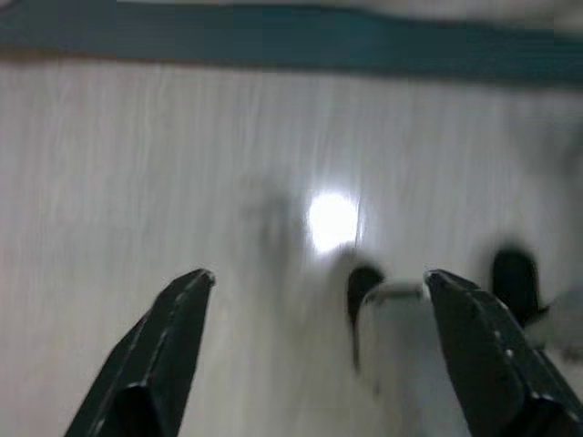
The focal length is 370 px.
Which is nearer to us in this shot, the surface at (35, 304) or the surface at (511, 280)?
the surface at (511, 280)
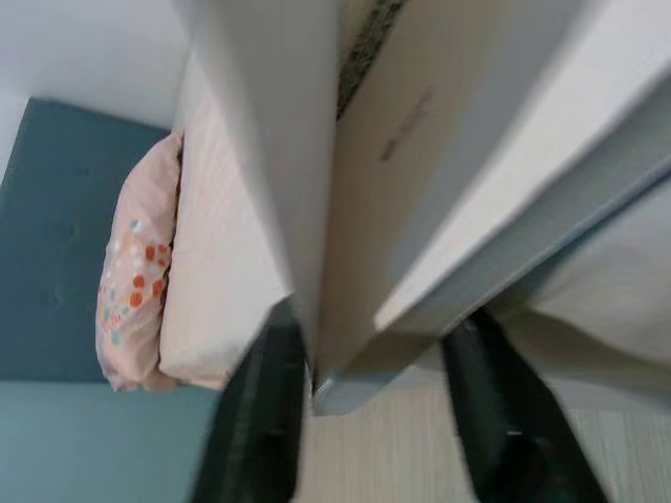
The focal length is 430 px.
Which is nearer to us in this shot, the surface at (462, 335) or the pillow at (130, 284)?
the surface at (462, 335)
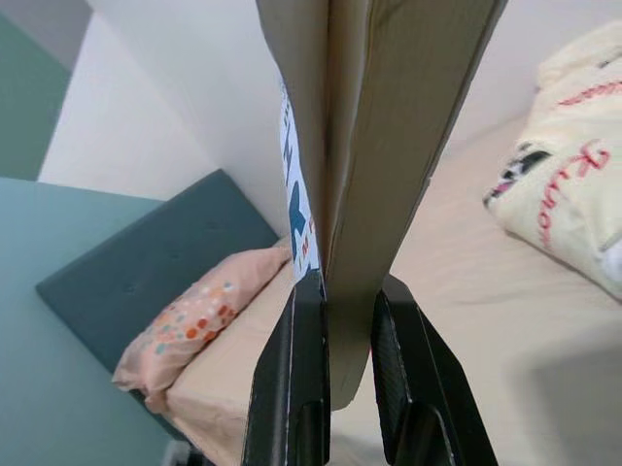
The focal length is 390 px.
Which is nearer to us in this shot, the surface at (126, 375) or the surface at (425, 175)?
the surface at (425, 175)
